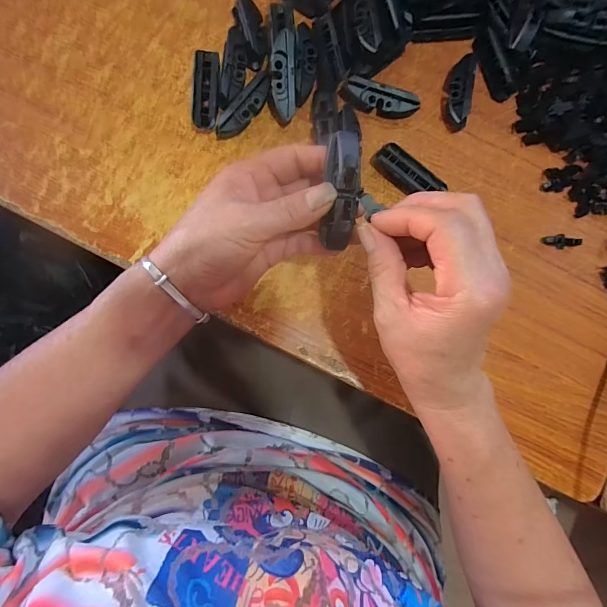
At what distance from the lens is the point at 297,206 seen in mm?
238

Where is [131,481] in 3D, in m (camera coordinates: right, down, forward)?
(-0.158, 0.164, 0.349)

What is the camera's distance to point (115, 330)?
242 mm

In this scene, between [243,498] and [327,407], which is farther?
[327,407]

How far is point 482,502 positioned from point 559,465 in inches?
5.76

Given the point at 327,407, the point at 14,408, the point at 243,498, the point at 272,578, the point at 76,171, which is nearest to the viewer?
the point at 272,578

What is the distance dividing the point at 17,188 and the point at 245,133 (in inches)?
7.97

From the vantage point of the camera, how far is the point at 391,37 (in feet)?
1.081

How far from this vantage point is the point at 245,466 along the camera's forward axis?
0.346 m

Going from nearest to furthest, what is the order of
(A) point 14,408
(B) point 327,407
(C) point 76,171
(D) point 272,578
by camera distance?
1. (D) point 272,578
2. (A) point 14,408
3. (C) point 76,171
4. (B) point 327,407

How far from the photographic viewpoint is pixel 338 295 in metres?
0.338

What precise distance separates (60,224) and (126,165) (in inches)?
2.98

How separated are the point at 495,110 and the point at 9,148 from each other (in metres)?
0.448

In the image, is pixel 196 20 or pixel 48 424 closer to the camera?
pixel 48 424

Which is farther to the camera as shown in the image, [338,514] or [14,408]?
[338,514]

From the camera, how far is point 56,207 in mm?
326

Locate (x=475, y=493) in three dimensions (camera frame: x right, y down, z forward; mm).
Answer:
(109, 120, 240)

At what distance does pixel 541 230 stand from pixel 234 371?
340 mm

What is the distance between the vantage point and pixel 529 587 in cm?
24.1

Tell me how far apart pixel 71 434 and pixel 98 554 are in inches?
3.54

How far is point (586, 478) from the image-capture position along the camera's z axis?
1.095 feet

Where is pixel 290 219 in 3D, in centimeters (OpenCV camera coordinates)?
(-0.8, -5.2, 23.7)

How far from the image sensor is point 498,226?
348 millimetres
